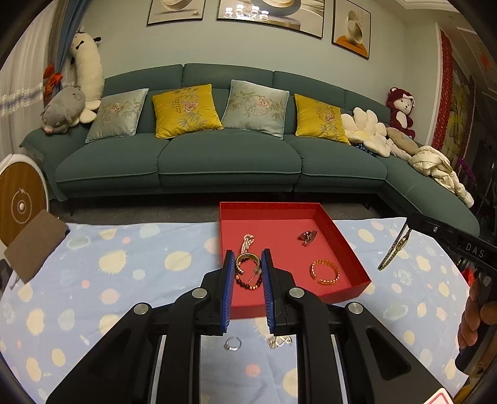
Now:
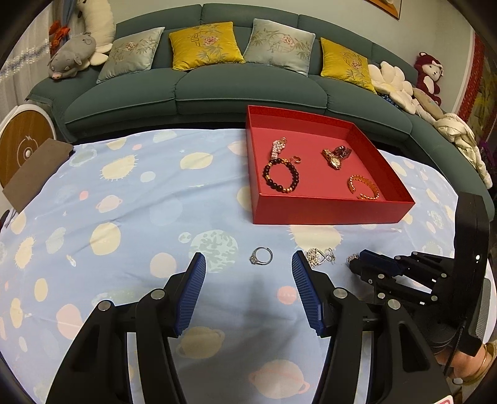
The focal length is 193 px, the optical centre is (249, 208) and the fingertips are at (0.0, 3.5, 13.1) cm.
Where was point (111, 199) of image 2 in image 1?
[111, 292]
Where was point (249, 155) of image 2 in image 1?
[221, 255]
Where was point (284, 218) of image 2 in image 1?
[250, 313]
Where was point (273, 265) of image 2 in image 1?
[242, 350]
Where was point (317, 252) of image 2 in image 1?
[277, 338]
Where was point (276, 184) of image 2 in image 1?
[244, 284]
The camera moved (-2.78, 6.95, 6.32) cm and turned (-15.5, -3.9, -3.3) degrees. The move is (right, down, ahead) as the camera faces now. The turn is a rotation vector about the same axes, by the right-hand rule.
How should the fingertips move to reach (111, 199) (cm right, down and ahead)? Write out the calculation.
Match in image 1: (111, 292)
Lens distortion: too large to triangulate
Depth: about 21.8 cm
Right of the camera: about -19.1 cm
Down from the camera: about -1.4 cm
Offset = (right, down, depth) - fingertips = (-19.1, -1.4, 21.8) - (0.0, 3.5, 13.1) = (-19.1, -4.9, 8.7) cm
Would the fingertips close on that exact spot? no
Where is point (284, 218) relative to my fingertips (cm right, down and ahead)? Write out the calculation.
Match in image 1: (250, 313)
Lens distortion: too large to triangulate
Depth: about 21.1 cm
Right of the camera = (x - centre x) * depth / focal length = (284 - 249) * 21.1 / 193 = 3.8 cm
Down from the camera = (y - centre y) * depth / focal length = (218 - 208) * 21.1 / 193 = 1.1 cm
Offset = (right, down, depth) - fingertips = (3.8, 1.1, 21.1) - (0.0, 3.5, 13.1) = (3.8, -2.4, 8.0) cm
Would the fingertips close on that exact spot? no
